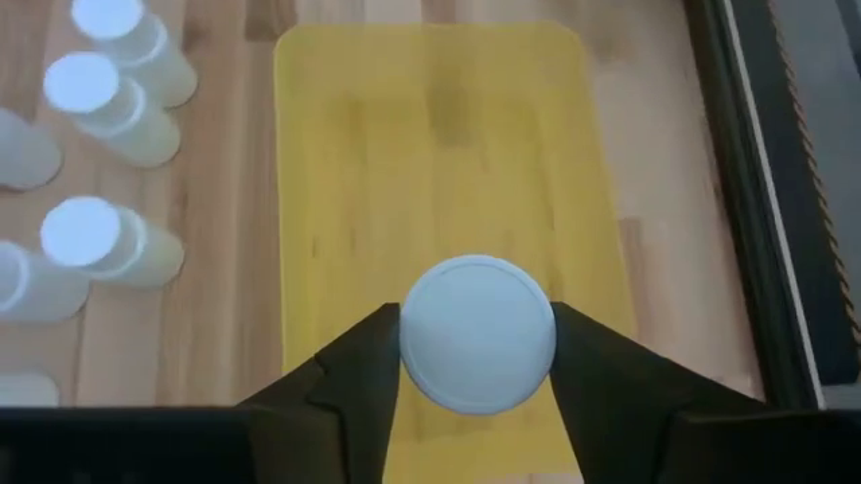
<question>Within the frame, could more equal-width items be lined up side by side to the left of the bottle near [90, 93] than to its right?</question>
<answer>no</answer>
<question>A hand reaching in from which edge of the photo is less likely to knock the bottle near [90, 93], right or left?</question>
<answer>right</answer>
